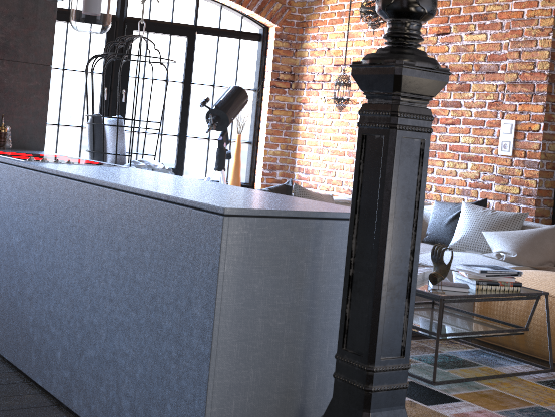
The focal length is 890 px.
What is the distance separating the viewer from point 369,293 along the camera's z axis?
2361mm

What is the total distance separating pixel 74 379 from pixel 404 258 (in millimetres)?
1402

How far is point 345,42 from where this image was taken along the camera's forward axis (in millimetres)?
7947

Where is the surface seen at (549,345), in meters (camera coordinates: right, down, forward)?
(1.34, 0.67, 4.48)

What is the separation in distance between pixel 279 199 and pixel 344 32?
5301mm

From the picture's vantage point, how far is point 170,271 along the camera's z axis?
2651 mm

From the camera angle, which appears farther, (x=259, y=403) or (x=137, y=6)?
(x=137, y=6)

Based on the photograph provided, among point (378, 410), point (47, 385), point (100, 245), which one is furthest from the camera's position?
point (47, 385)

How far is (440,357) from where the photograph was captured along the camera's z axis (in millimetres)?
4616

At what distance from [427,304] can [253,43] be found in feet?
135

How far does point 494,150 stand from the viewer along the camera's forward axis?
655 cm

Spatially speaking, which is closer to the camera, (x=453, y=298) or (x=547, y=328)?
(x=453, y=298)

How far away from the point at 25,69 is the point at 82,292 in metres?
2.30

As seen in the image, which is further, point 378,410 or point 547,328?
point 547,328

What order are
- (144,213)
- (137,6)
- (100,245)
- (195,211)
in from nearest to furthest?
(195,211) → (144,213) → (100,245) → (137,6)

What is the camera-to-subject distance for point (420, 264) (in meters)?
5.55

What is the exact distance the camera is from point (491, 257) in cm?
561

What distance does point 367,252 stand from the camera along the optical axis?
2.38 metres

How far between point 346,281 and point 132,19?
635cm

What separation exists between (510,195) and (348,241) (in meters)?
4.26

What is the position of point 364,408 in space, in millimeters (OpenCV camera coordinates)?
(226, 520, 2371)

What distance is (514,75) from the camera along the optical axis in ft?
21.0

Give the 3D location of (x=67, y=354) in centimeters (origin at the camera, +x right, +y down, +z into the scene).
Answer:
(-76, 53, 324)
